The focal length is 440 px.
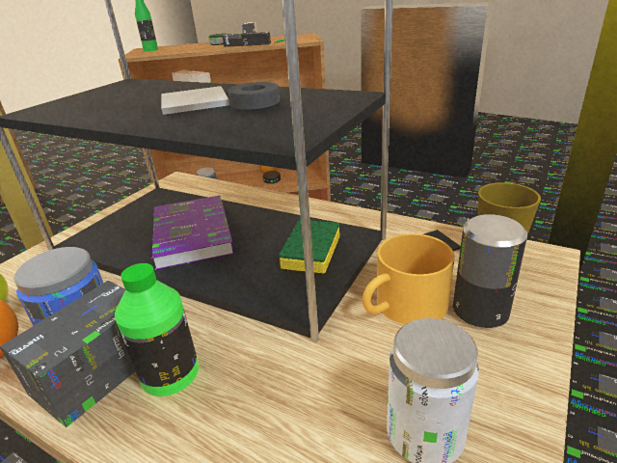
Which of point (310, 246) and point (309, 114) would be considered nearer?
point (310, 246)

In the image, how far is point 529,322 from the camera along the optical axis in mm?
524

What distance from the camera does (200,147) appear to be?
0.458m

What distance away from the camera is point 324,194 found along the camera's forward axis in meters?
2.204

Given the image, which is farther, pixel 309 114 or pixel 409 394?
pixel 309 114

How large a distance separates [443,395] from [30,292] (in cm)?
44.9

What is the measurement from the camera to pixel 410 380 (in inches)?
13.46

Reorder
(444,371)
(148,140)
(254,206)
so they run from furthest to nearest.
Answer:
(254,206), (148,140), (444,371)

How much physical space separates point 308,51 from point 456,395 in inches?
75.23

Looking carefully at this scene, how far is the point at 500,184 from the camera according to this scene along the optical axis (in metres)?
0.615

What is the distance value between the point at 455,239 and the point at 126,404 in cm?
50.7

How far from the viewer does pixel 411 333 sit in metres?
0.363

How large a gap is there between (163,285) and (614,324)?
1.752 meters

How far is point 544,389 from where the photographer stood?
44.4 cm

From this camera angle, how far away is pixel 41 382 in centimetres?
40.7

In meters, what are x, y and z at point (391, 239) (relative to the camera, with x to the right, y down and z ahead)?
(0.107, 0.011, 0.564)

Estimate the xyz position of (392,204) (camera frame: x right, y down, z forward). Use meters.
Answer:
(0.483, -0.152, 2.521)

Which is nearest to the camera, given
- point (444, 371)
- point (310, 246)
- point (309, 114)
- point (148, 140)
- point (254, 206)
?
point (444, 371)

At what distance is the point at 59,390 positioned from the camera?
16.70 inches

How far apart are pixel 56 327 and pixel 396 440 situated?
0.359 meters

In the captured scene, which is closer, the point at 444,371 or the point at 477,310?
the point at 444,371

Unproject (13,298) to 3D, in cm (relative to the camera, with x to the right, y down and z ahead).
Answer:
(-42.4, 9.6, 63.3)

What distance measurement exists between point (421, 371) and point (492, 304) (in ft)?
0.684
